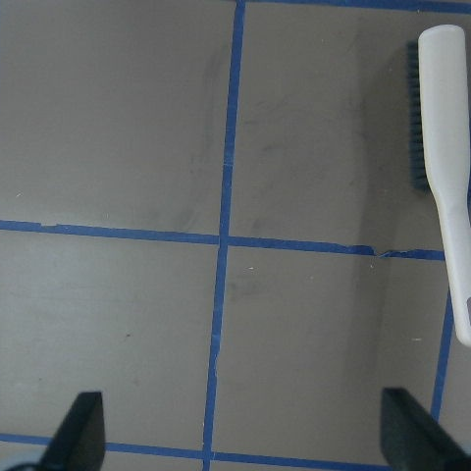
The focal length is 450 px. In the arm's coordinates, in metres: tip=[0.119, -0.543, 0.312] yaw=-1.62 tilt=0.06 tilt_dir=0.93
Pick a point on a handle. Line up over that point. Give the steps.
Handle: pixel (464, 280)
Spot straight below the gripper: (233, 272)
Offset right in the picture ≈ 0.196 m
Offset up in the picture ≈ 0.004 m
Picture right, in the arm's axes = (cos(yaw), sin(yaw)) = (cos(-1.62), sin(-1.62)) = (-0.049, -0.999)
Picture up, in the arm's axes = (-sin(yaw), cos(yaw)) = (0.999, -0.049)
Move = offset right × picture right + offset up × picture up = 0.196 × (-0.049, -0.999) + 0.004 × (0.999, -0.049) = (-0.006, -0.196) m
Target = tip + move = (0.119, -0.543) + (-0.006, -0.196) = (0.113, -0.739) m
Distance to move = √((-0.006)² + (-0.196)²) = 0.196 m
Already lined up (within 0.02 m)? 0.196 ≥ 0.02, so no
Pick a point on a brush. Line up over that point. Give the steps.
Brush: pixel (436, 59)
Spot straight below the gripper: (233, 272)
Offset right in the picture ≈ 0.176 m
Offset up in the picture ≈ 0.193 m
Picture right, in the arm's axes = (cos(yaw), sin(yaw)) = (cos(-1.62), sin(-1.62)) = (-0.049, -0.999)
Picture up, in the arm's axes = (-sin(yaw), cos(yaw)) = (0.999, -0.049)
Move = offset right × picture right + offset up × picture up = 0.176 × (-0.049, -0.999) + 0.193 × (0.999, -0.049) = (0.184, -0.185) m
Target = tip + move = (0.119, -0.543) + (0.184, -0.185) = (0.303, -0.728) m
Distance to move = √(0.184² + (-0.185)²) = 0.261 m
Already lined up (within 0.02 m)? 0.261 ≥ 0.02, so no
